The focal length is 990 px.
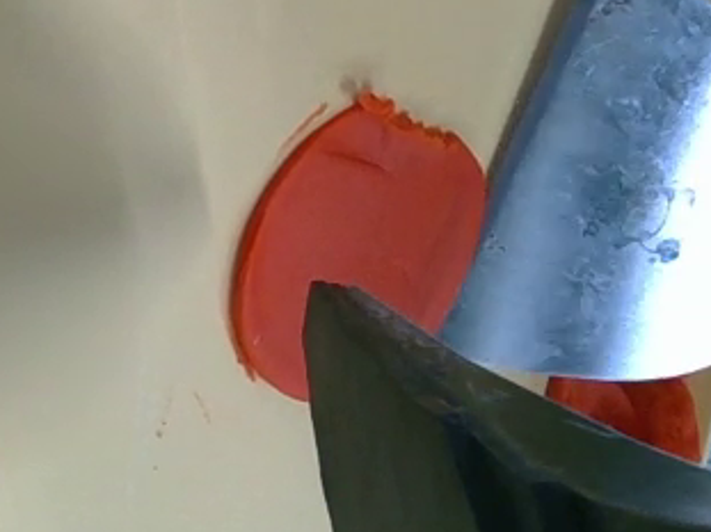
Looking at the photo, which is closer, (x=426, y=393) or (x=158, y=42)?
(x=426, y=393)

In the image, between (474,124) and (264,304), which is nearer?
(264,304)

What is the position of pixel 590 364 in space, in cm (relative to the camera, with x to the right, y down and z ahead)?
(5.0, 2.1, 23.9)

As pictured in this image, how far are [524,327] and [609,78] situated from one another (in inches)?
2.24

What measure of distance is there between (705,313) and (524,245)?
4.1cm

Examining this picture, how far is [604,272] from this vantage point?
0.229m

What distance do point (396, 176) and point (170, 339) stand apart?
0.054 metres

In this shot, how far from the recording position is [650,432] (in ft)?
0.915

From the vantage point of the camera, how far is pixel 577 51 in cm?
21.3

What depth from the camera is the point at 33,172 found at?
5.65 inches

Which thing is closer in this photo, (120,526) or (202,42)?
(202,42)

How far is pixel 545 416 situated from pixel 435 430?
11mm

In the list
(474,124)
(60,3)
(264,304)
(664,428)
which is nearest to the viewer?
(60,3)

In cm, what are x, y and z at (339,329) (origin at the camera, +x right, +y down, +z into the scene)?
(-0.3, 0.8, 13.2)

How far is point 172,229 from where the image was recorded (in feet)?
0.548

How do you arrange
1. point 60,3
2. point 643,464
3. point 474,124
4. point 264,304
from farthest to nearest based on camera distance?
point 474,124, point 264,304, point 60,3, point 643,464

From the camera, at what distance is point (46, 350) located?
0.159m

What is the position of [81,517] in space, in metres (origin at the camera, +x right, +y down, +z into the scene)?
(-0.051, 0.047, 0.181)

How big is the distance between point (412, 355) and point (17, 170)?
0.219ft

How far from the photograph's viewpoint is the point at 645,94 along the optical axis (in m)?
0.216

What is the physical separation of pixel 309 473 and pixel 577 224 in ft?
0.256

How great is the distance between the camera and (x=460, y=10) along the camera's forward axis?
7.55 inches

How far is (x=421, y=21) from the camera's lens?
0.611 feet
